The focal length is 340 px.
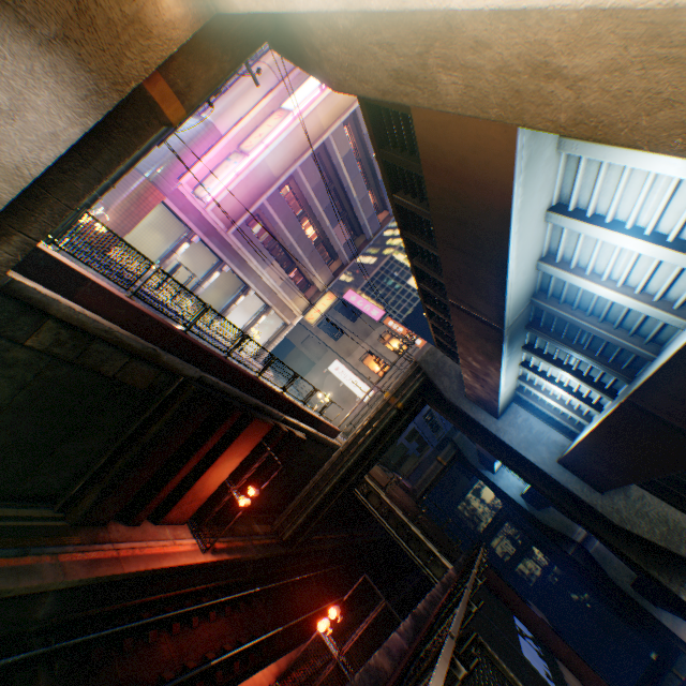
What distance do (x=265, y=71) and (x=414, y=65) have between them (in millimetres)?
18917

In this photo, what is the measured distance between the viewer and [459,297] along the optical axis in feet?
35.3

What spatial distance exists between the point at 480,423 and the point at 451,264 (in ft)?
41.8

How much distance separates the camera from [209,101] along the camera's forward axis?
986 cm

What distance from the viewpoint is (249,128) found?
63.7 ft

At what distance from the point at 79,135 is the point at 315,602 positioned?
80.0ft

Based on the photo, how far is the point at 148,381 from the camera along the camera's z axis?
37.3 feet

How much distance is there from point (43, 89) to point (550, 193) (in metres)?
8.80

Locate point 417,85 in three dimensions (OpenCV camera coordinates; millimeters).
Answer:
(1010, -3494, 4648)

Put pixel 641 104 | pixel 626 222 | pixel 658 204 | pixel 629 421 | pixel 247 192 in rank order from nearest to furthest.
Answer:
pixel 641 104
pixel 658 204
pixel 626 222
pixel 629 421
pixel 247 192

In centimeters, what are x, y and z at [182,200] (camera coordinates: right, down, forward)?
(-896, -794, 1917)

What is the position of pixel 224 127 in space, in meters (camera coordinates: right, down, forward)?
(-6.42, -11.70, 18.58)

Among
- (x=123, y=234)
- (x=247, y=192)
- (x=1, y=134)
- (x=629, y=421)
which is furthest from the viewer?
(x=247, y=192)

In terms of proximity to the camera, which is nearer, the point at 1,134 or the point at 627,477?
the point at 1,134

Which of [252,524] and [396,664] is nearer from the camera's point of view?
[396,664]

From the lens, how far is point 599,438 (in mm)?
11555

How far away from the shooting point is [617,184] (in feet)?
20.3

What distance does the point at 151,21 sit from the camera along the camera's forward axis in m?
5.09

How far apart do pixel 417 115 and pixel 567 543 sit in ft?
150

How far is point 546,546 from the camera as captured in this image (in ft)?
226

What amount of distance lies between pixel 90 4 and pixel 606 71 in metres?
6.33

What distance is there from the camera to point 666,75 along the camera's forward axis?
2842 mm

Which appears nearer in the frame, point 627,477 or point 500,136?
point 500,136
